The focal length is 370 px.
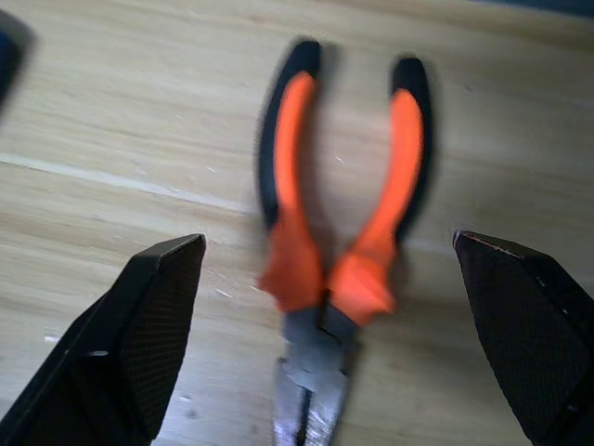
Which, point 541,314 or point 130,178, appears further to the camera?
point 130,178

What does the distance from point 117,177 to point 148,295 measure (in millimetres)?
90

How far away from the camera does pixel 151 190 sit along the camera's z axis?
0.457 ft

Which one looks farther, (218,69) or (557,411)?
(218,69)

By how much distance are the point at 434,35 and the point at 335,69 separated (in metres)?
0.04

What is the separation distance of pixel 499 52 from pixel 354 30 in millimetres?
59

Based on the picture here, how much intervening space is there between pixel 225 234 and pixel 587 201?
13.5 cm

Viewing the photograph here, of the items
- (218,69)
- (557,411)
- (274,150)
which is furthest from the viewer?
(218,69)

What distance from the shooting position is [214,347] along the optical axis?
0.13m

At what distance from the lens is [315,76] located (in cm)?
13.7

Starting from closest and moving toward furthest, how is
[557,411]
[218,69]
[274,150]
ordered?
[557,411] < [274,150] < [218,69]

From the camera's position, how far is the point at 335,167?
0.14m

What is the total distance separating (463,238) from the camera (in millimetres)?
98

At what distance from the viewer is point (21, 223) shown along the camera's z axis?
0.453 ft

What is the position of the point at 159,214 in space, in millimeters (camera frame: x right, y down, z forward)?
(-50, -3, 138)

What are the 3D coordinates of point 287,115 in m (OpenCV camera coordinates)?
(-0.002, -0.038, 0.128)

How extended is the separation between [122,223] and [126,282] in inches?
3.04

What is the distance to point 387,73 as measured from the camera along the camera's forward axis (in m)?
0.14

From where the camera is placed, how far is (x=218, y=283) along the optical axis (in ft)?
0.43

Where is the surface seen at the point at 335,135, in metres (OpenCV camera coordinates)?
(0.016, -0.034, 0.140)

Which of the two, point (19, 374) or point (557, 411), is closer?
point (557, 411)

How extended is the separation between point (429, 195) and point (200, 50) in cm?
10.8

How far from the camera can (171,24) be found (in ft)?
0.50
